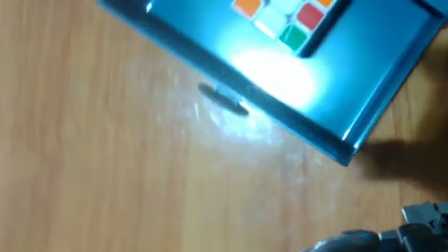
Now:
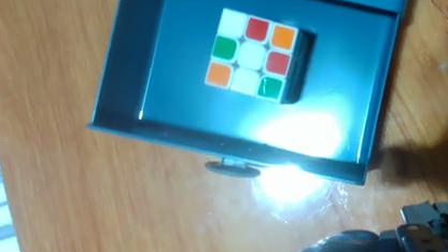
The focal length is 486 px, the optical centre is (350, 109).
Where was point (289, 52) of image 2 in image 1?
[325, 10]
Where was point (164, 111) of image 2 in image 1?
[175, 14]
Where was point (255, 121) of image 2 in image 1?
[260, 61]
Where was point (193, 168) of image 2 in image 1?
[181, 81]
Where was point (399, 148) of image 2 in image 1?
[387, 141]
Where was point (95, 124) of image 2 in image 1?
[105, 1]
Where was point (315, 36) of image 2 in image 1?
[350, 2]
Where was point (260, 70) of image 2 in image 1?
[289, 16]
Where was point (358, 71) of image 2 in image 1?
[377, 54]
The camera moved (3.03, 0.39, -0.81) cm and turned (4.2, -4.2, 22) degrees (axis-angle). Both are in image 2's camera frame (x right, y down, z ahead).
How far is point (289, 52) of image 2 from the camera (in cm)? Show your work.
In image 1: (325, 10)
Lens distortion: small
Without the rotation = (325, 10) rotated by (-4.2, 4.2, -22) degrees = (332, 56)
Disparity in x = 332 - 289 = 43 px
Pixels from centre = 332 - 350 = -18 px
Depth = (focal length * move right - pixels from centre * move ahead) / disparity = (486 * 3.03 - (-18) * (-0.81)) / 43 = (1472.58 - 14.58) / 43 = 1458 / 43 = 33.9 cm
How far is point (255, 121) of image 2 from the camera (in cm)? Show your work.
In image 1: (260, 61)
Lens distortion: small
Without the rotation = (260, 61) rotated by (-4.2, 4.2, -22) degrees = (291, 126)
Disparity in x = 291 - 255 = 36 px
Pixels from centre = 291 - 350 = -59 px
Depth = (focal length * move right - pixels from centre * move ahead) / disparity = (486 * 3.03 - (-59) * (-0.81)) / 36 = (1472.58 - 47.79) / 36 = 1424.79 / 36 = 39.6 cm
